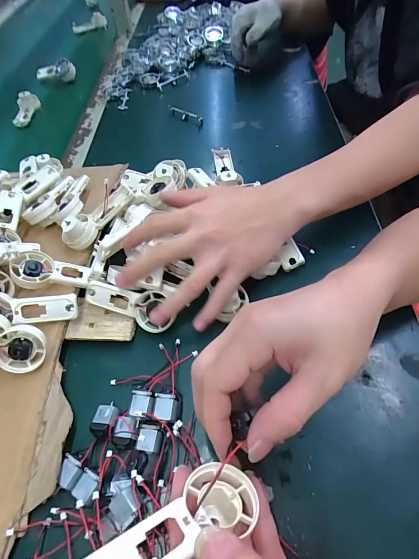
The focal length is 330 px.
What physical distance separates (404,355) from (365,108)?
52.7 centimetres

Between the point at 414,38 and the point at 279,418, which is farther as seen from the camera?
the point at 414,38

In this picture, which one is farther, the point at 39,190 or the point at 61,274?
the point at 39,190

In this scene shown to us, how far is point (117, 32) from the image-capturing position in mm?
782

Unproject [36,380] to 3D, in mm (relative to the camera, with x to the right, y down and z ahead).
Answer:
(-151, 88, 285)

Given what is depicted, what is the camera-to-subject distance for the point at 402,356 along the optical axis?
0.297m

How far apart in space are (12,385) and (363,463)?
0.297 m

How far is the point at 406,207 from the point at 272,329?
55.2 centimetres

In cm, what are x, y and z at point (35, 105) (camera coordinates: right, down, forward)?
(-33.2, -33.2, 62.5)

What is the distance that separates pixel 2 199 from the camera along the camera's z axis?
0.375m

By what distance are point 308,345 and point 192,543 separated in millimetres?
110

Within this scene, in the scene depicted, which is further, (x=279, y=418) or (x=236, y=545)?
(x=279, y=418)

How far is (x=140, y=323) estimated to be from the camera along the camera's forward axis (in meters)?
0.321

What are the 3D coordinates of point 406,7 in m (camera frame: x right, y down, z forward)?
(0.244, -0.336, 0.404)

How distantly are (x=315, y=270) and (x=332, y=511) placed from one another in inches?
8.66

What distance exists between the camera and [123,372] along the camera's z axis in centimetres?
30.8

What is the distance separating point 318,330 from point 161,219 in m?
0.187

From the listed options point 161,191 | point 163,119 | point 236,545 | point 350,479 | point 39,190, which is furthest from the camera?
point 163,119

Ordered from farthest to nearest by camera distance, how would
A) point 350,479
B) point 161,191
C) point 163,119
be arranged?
point 163,119
point 161,191
point 350,479

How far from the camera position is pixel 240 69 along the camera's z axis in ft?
2.040

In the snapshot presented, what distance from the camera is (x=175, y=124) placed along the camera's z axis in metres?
0.578

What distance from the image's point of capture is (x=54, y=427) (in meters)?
0.273

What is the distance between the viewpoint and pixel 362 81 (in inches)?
24.31
